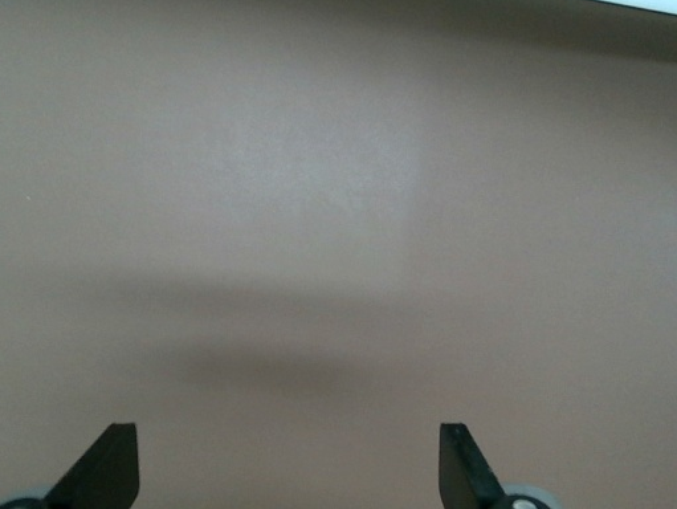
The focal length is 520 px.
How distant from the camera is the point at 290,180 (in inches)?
20.75

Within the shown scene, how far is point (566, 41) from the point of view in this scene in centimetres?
55.4

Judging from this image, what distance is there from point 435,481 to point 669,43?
0.550 m

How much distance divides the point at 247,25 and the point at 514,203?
33.7 centimetres

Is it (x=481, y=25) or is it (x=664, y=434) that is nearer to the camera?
(x=481, y=25)

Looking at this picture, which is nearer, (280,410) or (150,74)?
(150,74)

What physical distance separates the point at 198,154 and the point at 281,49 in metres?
0.137

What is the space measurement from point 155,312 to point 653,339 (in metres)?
0.549

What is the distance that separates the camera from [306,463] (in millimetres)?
550

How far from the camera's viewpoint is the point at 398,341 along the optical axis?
55.3 centimetres

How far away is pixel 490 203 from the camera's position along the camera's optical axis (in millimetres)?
555

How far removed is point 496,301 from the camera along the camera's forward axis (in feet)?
1.850

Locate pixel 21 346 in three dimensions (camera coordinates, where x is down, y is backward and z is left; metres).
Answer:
(0.093, -0.506, 0.319)

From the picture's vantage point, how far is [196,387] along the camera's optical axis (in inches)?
20.87

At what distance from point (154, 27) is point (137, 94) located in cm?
7.0

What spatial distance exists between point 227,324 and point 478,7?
0.426 meters

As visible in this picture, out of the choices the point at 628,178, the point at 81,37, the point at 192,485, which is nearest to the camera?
the point at 81,37

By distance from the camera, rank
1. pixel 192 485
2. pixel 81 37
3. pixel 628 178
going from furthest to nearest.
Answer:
pixel 628 178 > pixel 192 485 > pixel 81 37

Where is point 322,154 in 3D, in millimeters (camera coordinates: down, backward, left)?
(-104, -529, 17)

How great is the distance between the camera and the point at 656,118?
1.884ft

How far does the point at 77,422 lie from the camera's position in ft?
1.699

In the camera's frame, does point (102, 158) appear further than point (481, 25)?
No

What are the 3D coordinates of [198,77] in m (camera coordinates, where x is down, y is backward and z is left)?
(-0.179, -0.508, 0.142)
